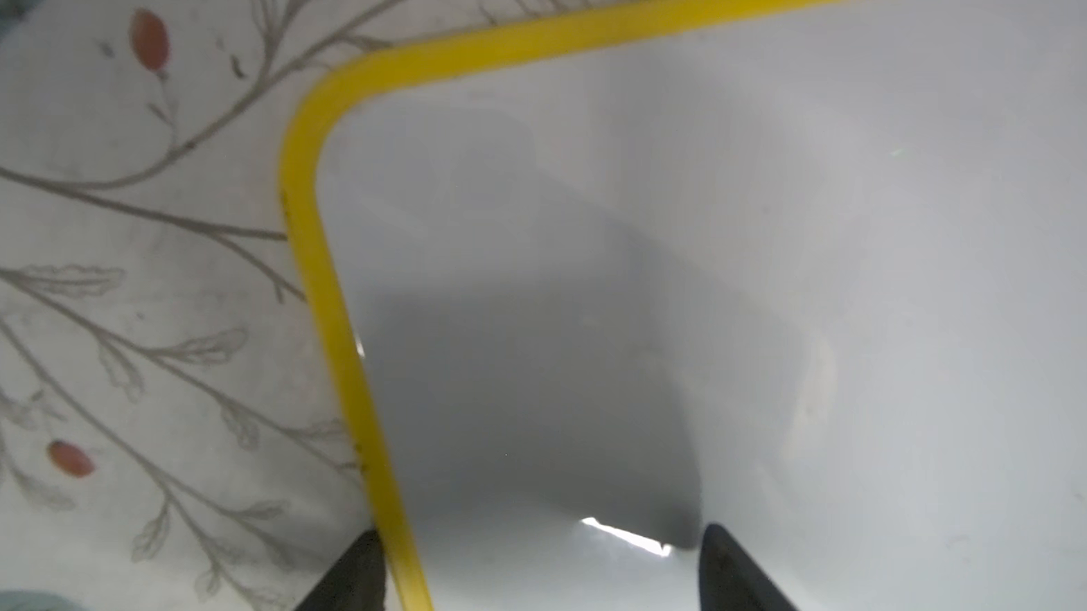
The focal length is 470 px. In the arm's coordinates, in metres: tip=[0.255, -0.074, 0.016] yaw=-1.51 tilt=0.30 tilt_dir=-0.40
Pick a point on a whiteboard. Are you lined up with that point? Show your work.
Whiteboard: at (781, 276)
Going straight down, the gripper lands at: (535, 534)
Error right in the image ≈ 0.046 m
Error up in the image ≈ 0.052 m
Image right, in the arm's axes = (cos(yaw), sin(yaw)) = (cos(-1.51), sin(-1.51)) = (0.061, -0.998)
Image up, in the arm's axes = (-sin(yaw), cos(yaw)) = (0.998, 0.061)
Move = error right × image right + error up × image up = 0.046 × (0.061, -0.998) + 0.052 × (0.998, 0.061) = (0.055, -0.043) m
Goal = tip + move = (0.255, -0.074) + (0.055, -0.043) = (0.310, -0.117) m
Distance to move = √(0.055² + (-0.043)²) = 0.070 m
Lined up (within 0.02 m)? 0.070 ≥ 0.02, so no
